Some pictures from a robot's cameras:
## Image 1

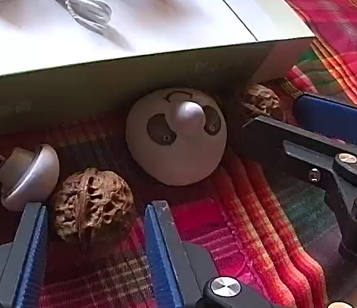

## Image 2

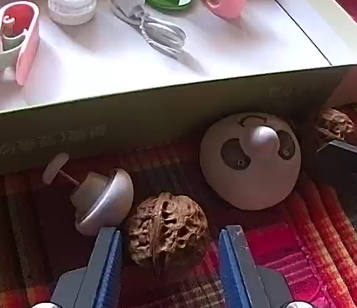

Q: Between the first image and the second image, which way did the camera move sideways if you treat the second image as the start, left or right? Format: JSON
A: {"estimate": "right"}
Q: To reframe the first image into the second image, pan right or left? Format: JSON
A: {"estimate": "left"}
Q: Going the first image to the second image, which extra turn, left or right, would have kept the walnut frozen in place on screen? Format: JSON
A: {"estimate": "right"}
